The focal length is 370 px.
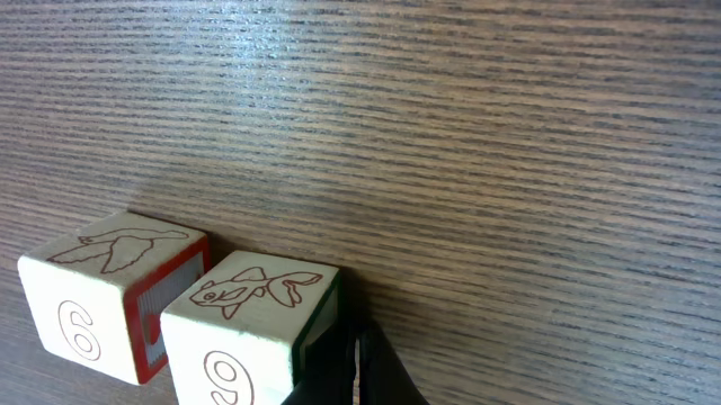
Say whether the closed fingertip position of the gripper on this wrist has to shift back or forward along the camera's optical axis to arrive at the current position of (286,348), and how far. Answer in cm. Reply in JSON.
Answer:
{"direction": "back", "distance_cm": 2.6}

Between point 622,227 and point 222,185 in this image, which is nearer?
point 622,227

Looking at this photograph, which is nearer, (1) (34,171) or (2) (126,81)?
(2) (126,81)

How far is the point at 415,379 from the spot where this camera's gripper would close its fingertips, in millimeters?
22

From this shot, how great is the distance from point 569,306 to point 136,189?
4.54 inches

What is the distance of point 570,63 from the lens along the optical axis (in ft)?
0.211

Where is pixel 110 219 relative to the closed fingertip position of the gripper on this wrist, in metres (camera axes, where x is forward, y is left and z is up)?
(0.007, 0.069, 0.030)

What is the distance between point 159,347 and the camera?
0.294 ft

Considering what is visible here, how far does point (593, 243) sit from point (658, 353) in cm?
3.0

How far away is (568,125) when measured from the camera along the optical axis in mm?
68

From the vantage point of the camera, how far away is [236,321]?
7.3 centimetres

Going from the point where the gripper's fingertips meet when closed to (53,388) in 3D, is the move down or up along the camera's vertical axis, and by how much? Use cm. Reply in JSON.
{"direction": "down", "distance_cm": 4.7}

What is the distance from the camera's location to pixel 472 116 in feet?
0.236

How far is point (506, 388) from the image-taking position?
9.3 centimetres

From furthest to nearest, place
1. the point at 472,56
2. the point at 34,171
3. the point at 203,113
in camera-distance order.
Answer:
1. the point at 34,171
2. the point at 203,113
3. the point at 472,56

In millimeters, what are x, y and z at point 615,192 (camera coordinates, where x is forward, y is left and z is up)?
(70, -50, 2)

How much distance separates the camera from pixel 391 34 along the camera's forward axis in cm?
7.1

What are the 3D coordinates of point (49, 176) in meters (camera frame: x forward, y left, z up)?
(0.112, 0.095, 0.008)

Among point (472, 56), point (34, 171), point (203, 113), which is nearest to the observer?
point (472, 56)

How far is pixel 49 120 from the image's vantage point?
0.104 m

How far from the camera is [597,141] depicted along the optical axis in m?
0.067

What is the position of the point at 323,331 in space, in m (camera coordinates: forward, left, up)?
(0.082, 0.007, -0.029)

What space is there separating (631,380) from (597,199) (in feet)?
0.150

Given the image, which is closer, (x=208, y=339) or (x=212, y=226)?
(x=208, y=339)

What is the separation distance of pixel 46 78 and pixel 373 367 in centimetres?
11.3

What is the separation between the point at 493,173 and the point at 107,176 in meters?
0.105

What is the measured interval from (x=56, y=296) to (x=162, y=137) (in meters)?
0.044
